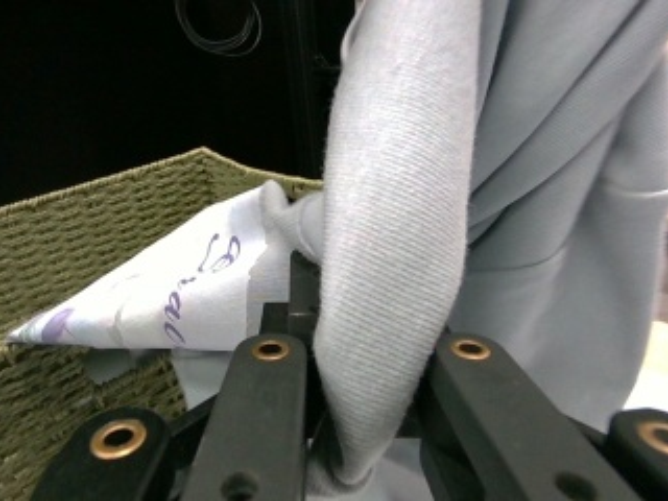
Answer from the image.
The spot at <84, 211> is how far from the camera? Approximately 45.4 centimetres.
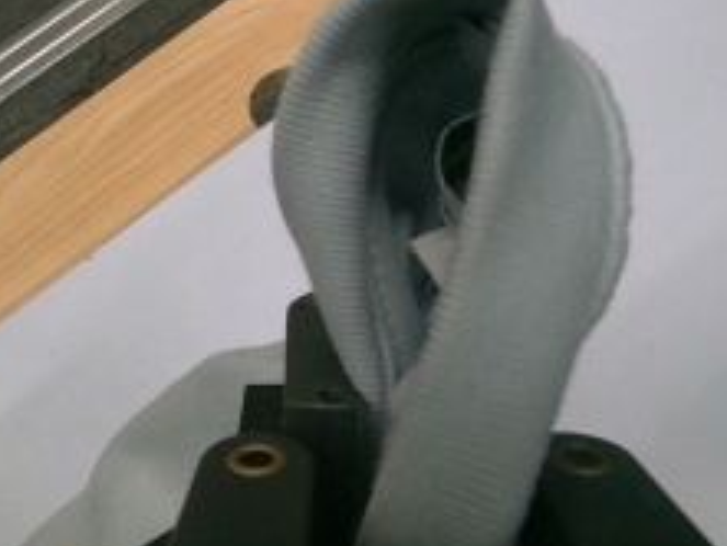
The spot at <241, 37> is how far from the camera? Approximately 44.3 centimetres.
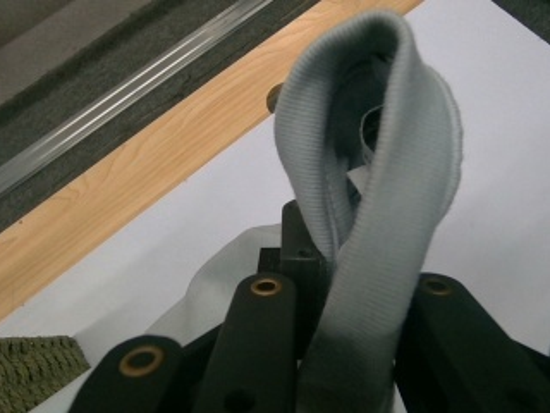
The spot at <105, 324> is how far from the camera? Approximately 35.9 centimetres.
